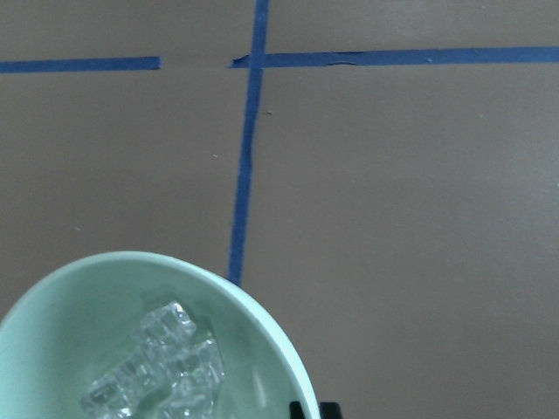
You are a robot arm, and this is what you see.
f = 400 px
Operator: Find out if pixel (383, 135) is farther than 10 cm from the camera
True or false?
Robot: true
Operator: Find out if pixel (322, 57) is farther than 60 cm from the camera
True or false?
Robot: false
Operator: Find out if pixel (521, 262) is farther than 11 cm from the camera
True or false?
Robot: true
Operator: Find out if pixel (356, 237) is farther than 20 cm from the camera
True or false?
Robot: true
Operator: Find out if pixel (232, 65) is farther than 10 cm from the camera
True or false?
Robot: true
